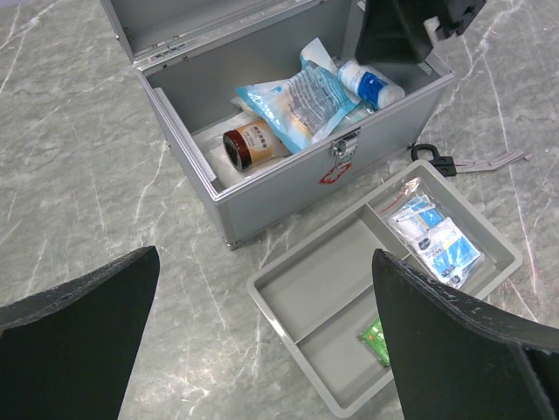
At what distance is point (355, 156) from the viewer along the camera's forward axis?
37.2cm

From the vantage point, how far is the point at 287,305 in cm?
37.2

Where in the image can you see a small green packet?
(374, 338)

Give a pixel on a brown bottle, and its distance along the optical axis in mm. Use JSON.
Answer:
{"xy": [251, 144], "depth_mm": 383}

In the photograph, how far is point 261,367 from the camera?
35.0cm

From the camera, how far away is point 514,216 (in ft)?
1.370

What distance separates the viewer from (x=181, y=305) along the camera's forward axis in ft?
1.221

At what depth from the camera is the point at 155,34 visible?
35.7 centimetres

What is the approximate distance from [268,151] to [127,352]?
0.296 m

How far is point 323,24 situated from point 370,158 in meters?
0.164

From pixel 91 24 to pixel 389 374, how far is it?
58.4 cm

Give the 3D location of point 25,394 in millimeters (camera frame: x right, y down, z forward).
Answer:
(-49, 36, 72)

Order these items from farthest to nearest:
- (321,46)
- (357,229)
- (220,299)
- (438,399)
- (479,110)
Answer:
1. (479,110)
2. (321,46)
3. (357,229)
4. (220,299)
5. (438,399)

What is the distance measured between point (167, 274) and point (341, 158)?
0.209 metres

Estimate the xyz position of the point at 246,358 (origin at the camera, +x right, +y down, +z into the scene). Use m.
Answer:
(-0.031, 0.139, 0.353)

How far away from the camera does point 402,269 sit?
0.117 m

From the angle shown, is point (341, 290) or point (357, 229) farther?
point (357, 229)

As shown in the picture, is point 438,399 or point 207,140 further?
point 207,140

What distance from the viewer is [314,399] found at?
1.111 ft
